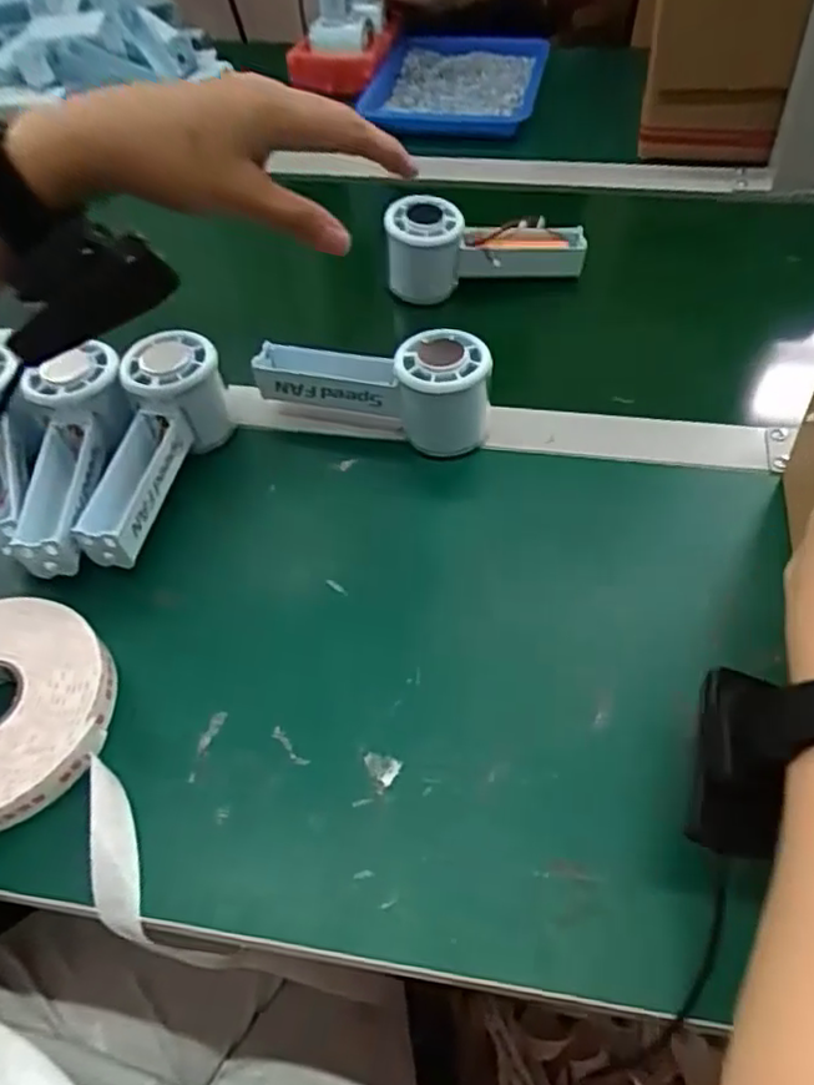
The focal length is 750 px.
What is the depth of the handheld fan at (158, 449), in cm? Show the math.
Edges: (194, 332), (128, 570)
Real size ≈ 14.8 cm
Size in pixels = √((194 − 128)² + (570 − 332)²) = 247 px
Depth = focal length × real size ÷ size in pixels = 750 × 14.8 ÷ 247 = 44.9 cm
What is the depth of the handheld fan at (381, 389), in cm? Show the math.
Edges: (253, 378), (492, 378)
Real size ≈ 15.6 cm
Size in pixels = 492 − 253 = 239 px
Depth = focal length × real size ÷ size in pixels = 750 × 15.6 ÷ 239 = 49.0 cm
